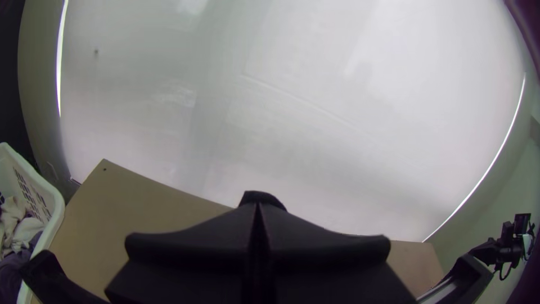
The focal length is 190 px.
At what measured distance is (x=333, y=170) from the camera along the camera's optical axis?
461 mm

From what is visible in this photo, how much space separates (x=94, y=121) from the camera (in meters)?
0.405

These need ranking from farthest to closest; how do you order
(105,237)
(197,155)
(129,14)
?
(197,155) → (129,14) → (105,237)

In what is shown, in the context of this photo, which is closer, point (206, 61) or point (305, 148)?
point (206, 61)

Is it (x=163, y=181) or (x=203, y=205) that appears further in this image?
(x=163, y=181)

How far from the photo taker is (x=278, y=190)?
50.2 cm

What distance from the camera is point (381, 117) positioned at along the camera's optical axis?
1.211 feet

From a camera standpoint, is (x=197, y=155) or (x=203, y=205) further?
(x=197, y=155)

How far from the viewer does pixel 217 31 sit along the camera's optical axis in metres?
0.291

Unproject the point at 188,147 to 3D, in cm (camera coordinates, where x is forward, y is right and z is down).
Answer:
(44.0, -16.0, -1.9)

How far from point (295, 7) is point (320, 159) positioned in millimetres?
334

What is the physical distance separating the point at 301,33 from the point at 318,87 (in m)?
0.110

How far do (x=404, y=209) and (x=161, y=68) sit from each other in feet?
2.875

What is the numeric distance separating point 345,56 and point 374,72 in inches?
2.89

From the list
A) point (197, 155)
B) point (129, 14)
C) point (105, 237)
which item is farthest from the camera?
point (197, 155)

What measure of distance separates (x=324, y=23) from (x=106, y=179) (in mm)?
498

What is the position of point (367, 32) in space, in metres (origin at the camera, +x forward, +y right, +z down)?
(0.269, 0.210, -0.234)

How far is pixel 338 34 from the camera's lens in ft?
0.920

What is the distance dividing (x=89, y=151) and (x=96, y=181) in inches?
12.40

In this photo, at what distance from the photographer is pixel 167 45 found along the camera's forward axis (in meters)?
0.305

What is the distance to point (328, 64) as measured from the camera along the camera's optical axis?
318 mm

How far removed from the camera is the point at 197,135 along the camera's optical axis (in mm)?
420

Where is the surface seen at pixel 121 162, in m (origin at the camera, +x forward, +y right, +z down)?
(0.474, -0.398, 0.020)
